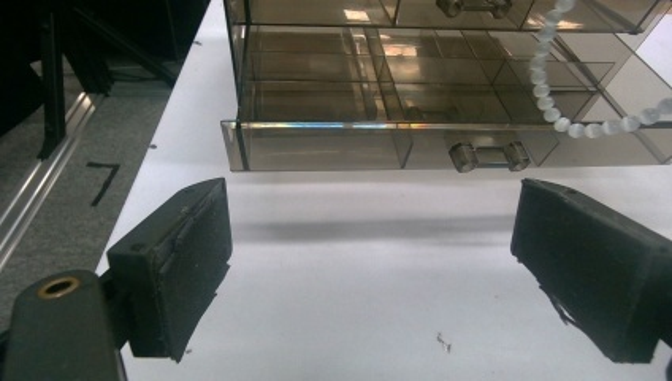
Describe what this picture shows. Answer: A robot gripper with two dark jaws is over a white table, facing a transparent brownish drawer unit with a string of pale beads hanging in front of it.
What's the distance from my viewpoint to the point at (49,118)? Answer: 44.0 in
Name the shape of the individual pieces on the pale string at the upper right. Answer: roughly round beads
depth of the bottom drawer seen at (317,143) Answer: 5.8 in
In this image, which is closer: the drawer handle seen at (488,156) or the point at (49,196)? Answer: the drawer handle seen at (488,156)
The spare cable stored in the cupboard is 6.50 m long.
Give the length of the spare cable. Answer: 6.50 m
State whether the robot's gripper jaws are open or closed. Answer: open
